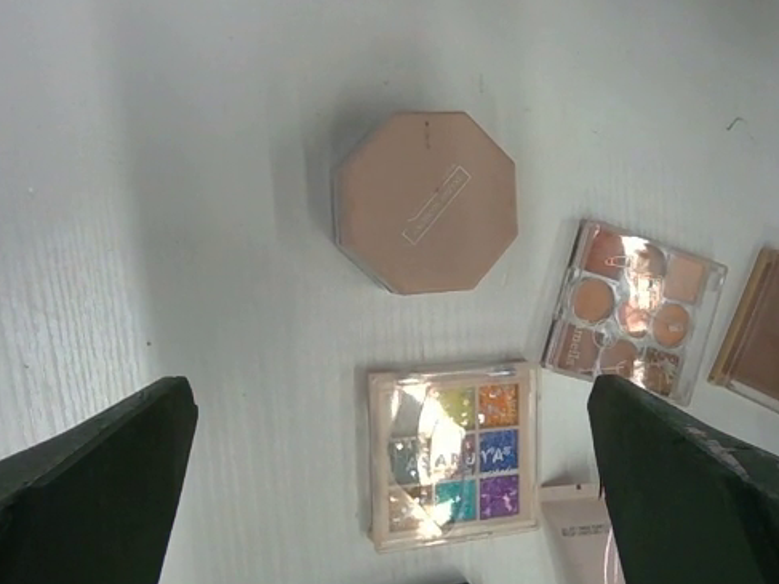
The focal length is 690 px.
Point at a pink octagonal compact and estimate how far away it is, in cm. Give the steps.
Pixel: (426, 200)
Opposite edges: (333, 203), (515, 203)
Apparent size = 515 - 333 = 182 px
Actual size ≈ 6.6 cm
Depth = focal length × actual size / apparent size = 690 × 6.6 / 182 = 25.0 cm
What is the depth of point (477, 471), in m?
0.281
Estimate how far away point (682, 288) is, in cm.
30.2
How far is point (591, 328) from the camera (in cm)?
29.1
